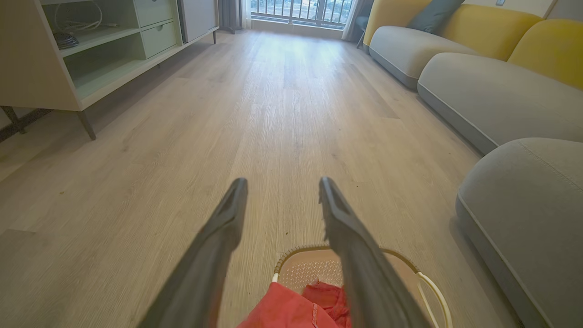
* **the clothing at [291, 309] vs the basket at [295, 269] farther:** basket
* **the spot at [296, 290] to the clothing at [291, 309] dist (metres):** 0.164
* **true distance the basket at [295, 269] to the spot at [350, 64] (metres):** 2.345
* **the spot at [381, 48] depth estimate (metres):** 2.394
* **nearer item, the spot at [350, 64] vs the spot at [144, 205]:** spot at [144, 205]
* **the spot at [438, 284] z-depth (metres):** 0.572
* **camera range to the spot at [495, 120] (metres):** 1.020
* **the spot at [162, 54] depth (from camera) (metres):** 1.337
